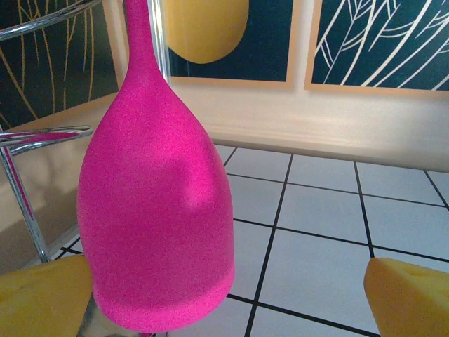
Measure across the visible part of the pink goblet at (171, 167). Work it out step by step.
Actual size ≈ 6.3 cm
Opposite edges: (81, 168), (223, 167)
Size in the image = √((223 − 81)² + (168 − 167)²) = 142 px
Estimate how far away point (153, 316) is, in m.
0.125
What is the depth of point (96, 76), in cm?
39.9
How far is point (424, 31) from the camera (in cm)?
37.8
